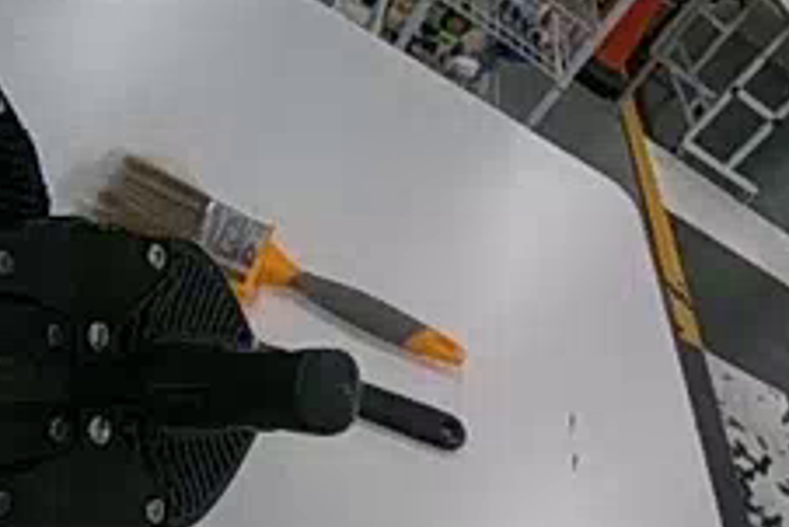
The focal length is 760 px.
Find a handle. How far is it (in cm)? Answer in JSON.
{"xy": [336, 298], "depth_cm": 45.5}
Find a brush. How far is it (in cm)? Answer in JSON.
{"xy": [151, 204], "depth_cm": 40.9}
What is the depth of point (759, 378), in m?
2.55
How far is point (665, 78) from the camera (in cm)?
399.9
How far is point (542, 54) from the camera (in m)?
1.25
